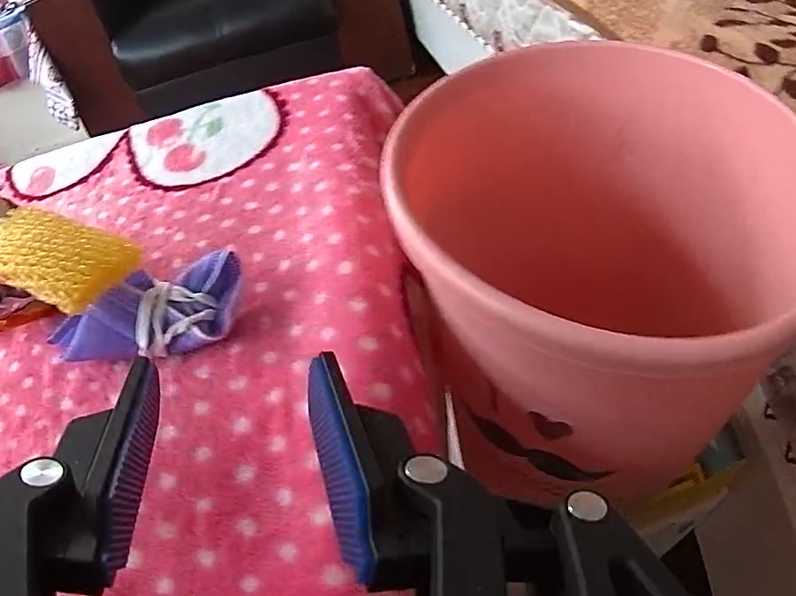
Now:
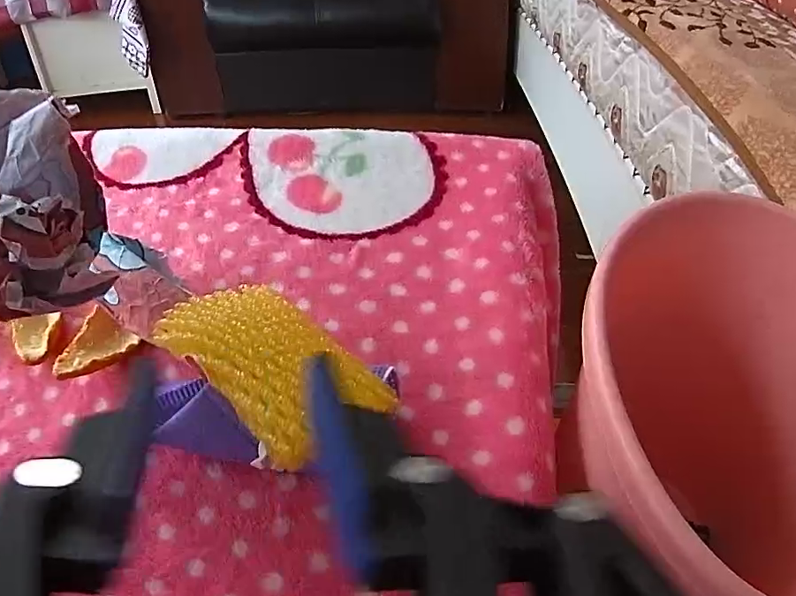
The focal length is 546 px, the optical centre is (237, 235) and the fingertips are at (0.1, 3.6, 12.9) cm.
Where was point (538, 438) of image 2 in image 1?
[368, 273]
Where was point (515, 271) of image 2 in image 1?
[343, 162]
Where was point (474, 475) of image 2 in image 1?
[314, 313]
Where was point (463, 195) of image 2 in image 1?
[301, 122]
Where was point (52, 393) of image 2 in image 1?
[1, 353]
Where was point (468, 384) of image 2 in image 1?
[308, 251]
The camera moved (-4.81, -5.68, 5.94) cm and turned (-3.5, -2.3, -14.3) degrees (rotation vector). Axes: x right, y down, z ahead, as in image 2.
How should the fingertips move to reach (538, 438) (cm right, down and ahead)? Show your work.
Same point in image 1: (368, 273)
Lens distortion: too large to triangulate
Estimated depth: about 16.4 cm
Right of the camera: about 10.8 cm
Down from the camera: about 7.3 cm
From the fingertips = (right, down, depth) - fingertips = (10.8, 7.3, 16.4) - (0.1, 3.6, 12.9) = (10.7, 3.7, 3.5) cm
Between the fingers? no
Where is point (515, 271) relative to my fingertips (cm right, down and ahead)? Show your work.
Same point in image 1: (343, 162)
Lens distortion: too large to triangulate
Estimated depth: about 22.5 cm
Right of the camera: about 12.7 cm
Down from the camera: about 1.6 cm
From the fingertips = (right, down, depth) - fingertips = (12.7, 1.6, 22.5) - (0.1, 3.6, 12.9) = (12.6, -2.0, 9.6) cm
Between the fingers? no
